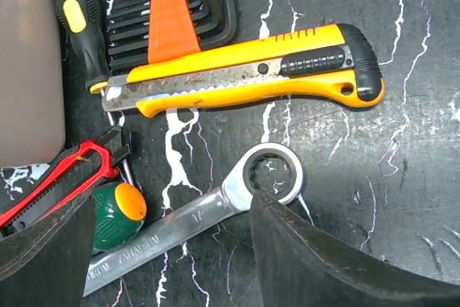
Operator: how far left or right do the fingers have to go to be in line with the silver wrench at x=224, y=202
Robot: right 26 millimetres
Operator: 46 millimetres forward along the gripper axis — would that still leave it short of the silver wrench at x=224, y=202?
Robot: nope
